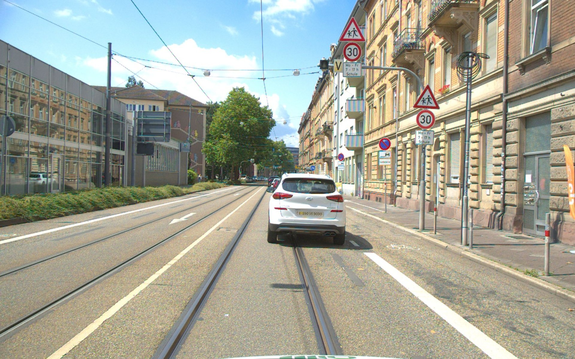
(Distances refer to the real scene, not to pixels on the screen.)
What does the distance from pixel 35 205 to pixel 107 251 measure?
25.9 ft

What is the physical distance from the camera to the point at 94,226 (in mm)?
14535

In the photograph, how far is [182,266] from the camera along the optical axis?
8.22 meters

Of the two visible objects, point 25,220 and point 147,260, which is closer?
point 147,260

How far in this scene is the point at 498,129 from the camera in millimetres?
15786

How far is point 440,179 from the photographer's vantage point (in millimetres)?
21356

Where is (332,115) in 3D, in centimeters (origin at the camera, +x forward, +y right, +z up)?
(6097, 505, 736)

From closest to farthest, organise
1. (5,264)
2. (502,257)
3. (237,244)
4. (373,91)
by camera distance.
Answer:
(5,264) → (502,257) → (237,244) → (373,91)

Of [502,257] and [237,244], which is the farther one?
[237,244]

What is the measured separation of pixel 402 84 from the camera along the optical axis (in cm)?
2794

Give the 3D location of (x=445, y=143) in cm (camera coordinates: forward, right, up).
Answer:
(2061, 652, 135)

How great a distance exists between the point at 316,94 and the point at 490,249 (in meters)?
69.3

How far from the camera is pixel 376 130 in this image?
34585 mm

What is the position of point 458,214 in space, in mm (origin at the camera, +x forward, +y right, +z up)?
(18800, 6460, -1388)

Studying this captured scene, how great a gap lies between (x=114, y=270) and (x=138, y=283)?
1.20 meters

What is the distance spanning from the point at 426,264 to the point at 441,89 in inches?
511

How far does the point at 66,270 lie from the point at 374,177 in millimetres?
29140

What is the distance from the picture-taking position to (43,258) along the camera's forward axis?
28.9ft

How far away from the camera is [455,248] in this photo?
37.5 ft

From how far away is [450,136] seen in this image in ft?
67.4

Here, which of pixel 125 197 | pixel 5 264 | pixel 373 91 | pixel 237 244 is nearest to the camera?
pixel 5 264

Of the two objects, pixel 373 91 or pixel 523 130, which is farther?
pixel 373 91

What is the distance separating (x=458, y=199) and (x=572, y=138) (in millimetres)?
7599
